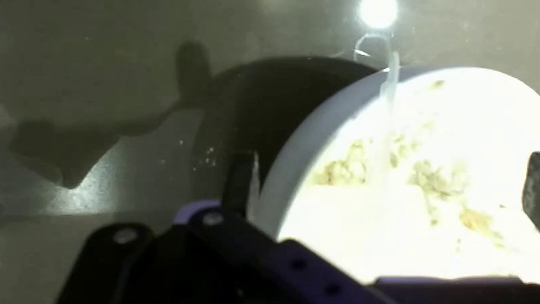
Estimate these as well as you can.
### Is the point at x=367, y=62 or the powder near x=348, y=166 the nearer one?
powder near x=348, y=166

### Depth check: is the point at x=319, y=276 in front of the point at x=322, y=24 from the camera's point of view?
Yes.

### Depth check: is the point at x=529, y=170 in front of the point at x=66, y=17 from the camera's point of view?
Yes.

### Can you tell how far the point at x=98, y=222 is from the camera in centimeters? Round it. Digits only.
23

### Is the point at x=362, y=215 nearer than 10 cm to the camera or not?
No.

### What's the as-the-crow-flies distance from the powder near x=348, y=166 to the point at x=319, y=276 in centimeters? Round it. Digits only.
12

